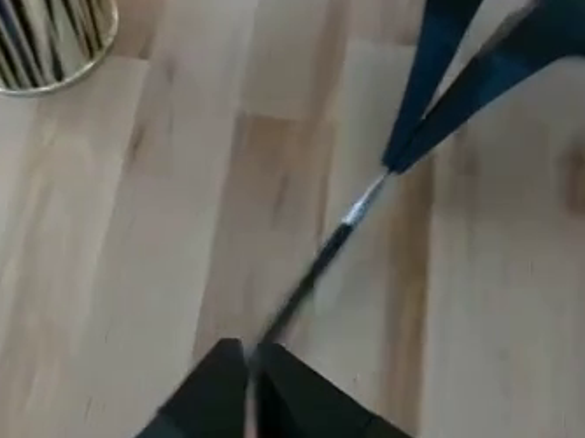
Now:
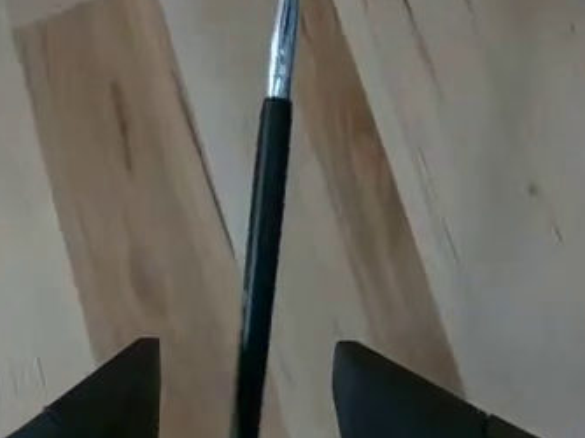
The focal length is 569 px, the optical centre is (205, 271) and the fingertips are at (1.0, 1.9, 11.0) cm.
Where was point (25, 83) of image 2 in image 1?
[231, 146]
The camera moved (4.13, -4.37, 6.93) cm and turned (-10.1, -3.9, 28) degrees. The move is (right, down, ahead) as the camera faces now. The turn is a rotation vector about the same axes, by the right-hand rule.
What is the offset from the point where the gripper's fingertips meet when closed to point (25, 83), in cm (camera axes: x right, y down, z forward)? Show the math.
In image 1: (231, 146)
Lens distortion: small
Corrected for the turn = (231, 146) rotated by (10.1, 3.9, -28) degrees = (181, 32)
Disparity in x = 181 − 25 = 156 px
Pixels from centre = 181 − 205 = -24 px
Depth = (focal length × move right − pixels from centre × move ahead) ÷ disparity = (569 × 4.13 − (-24) × 6.93) ÷ 156 = (2349.97 − (-166.32)) ÷ 156 = 2516.29 ÷ 156 = 16.1 cm
Right of the camera = (x − centre x) × depth ÷ focal length = (25 − 205) × 16.1 ÷ 569 = -5.1 cm
Down from the camera = (y − centre y) × depth ÷ focal length = (83 − 271) × 16.1 ÷ 569 = -5.3 cm
From the fingertips = (right, down, depth) − fingertips = (-5.1, -5.3, 16.1) − (1.0, 1.9, 11.0) = (-6.1, -7.2, 5.1) cm
Between the fingers? no
